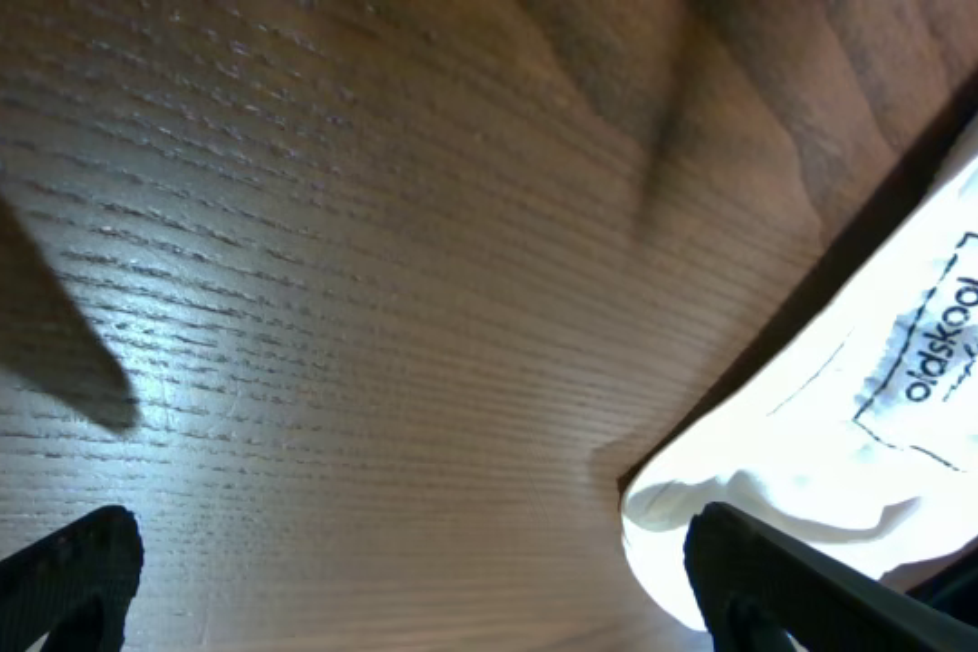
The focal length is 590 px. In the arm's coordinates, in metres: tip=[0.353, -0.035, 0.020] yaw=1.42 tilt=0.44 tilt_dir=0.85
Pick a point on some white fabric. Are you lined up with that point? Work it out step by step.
White fabric: at (843, 450)
Going straight down, the gripper lands at: (353, 400)
Gap right in the picture ≈ 0.141 m
Gap up in the picture ≈ -0.051 m
Picture right, in the arm's axes = (cos(yaw), sin(yaw)) = (cos(1.42), sin(1.42)) = (0.150, 0.989)
Picture up, in the arm's axes = (-sin(yaw), cos(yaw)) = (-0.989, 0.150)
Move = gap right × picture right + gap up × picture up = 0.141 × (0.150, 0.989) + (-0.051) × (-0.989, 0.150) = (0.072, 0.132) m
Goal = tip + move = (0.353, -0.035) + (0.072, 0.132) = (0.425, 0.097) m
Length of the move = √(0.072² + 0.132²) = 0.150 m
Lined up (within 0.02 m)? 0.150 ≥ 0.02, so no
